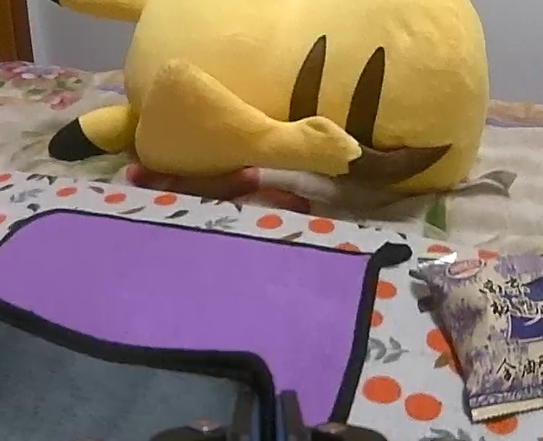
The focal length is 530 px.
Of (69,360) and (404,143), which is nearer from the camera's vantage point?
(69,360)

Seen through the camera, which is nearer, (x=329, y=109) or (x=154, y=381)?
(x=154, y=381)

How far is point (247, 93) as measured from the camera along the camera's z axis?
0.495 metres

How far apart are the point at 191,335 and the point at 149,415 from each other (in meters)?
0.150

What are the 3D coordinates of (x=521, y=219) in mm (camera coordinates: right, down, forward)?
(240, -5, 478)

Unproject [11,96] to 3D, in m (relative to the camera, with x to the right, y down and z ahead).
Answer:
(-0.429, -0.215, 0.807)

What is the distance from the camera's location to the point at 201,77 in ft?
1.421

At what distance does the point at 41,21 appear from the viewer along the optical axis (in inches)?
70.36

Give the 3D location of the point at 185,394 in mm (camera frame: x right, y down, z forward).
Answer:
(-26, 53, 157)

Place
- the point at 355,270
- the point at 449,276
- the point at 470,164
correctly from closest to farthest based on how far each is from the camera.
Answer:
the point at 449,276 → the point at 355,270 → the point at 470,164

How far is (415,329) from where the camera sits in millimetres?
317

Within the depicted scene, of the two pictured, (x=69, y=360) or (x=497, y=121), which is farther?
(x=497, y=121)

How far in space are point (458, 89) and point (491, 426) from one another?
0.997ft

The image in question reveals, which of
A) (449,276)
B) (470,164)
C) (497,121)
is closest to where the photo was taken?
(449,276)

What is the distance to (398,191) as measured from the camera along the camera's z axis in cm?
52.1

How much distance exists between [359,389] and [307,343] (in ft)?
0.140

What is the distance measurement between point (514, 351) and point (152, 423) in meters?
0.202

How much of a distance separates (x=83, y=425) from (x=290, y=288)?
0.205 meters

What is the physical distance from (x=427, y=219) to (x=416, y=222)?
0.011m

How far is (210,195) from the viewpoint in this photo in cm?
51.7

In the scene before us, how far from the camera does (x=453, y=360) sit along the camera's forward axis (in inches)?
11.46

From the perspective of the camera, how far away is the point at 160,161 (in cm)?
51.1

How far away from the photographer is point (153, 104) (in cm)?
45.9
